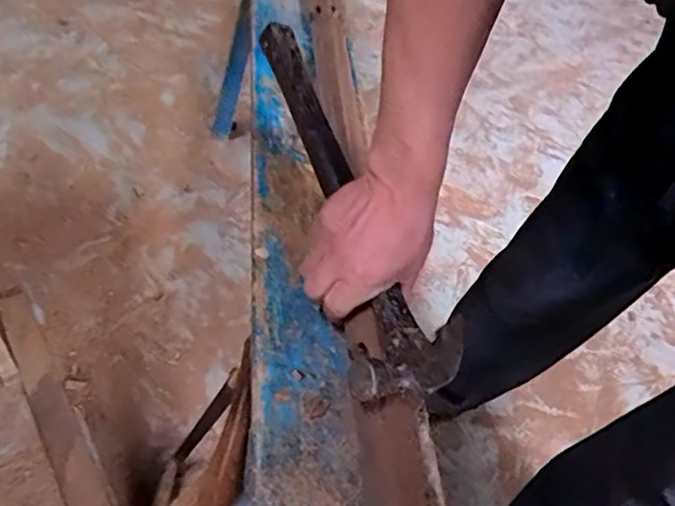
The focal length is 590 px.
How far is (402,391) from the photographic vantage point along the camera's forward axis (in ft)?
1.412

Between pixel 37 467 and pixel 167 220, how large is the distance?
56.6cm

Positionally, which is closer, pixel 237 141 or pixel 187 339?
pixel 187 339

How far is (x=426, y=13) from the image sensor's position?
1.260 feet

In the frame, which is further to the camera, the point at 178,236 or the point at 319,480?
the point at 178,236

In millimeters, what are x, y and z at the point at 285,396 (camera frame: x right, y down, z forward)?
(-42, 118, 482)

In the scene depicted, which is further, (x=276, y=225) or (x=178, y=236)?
(x=178, y=236)

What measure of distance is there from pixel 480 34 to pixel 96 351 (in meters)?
0.908

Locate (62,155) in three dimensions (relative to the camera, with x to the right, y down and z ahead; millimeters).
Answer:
(-654, -232, 1398)

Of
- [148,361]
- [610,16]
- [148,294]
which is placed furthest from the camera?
[610,16]

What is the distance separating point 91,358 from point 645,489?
2.883ft

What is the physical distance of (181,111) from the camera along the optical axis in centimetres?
154.0

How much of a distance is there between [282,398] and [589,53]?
1966mm

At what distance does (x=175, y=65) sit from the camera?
65.17 inches

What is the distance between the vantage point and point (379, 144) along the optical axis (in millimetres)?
451

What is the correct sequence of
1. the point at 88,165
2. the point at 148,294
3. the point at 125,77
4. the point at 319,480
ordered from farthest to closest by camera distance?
the point at 125,77
the point at 88,165
the point at 148,294
the point at 319,480

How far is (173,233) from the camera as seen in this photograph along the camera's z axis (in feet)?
4.209

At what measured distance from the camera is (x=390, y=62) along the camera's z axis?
16.75 inches

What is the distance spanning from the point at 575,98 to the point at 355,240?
5.200ft

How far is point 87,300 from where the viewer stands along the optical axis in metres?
1.148

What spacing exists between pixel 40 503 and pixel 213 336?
37.4cm

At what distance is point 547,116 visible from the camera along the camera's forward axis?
5.594 ft

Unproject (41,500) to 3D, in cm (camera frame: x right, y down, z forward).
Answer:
(-44.7, 37.4, 88.9)
